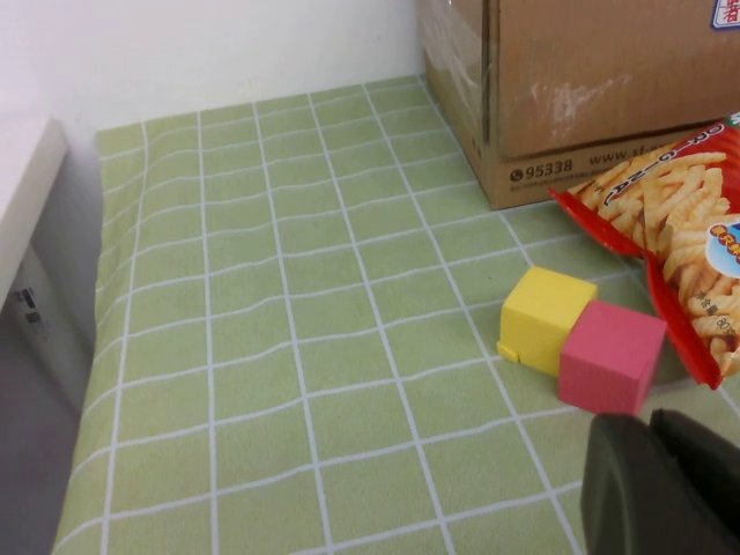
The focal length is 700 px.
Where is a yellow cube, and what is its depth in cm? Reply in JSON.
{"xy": [547, 319], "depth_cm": 33.3}
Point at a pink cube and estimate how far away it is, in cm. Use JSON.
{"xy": [612, 357], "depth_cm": 31.1}
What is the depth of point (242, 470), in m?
0.331
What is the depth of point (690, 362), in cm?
31.3
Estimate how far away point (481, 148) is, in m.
0.451
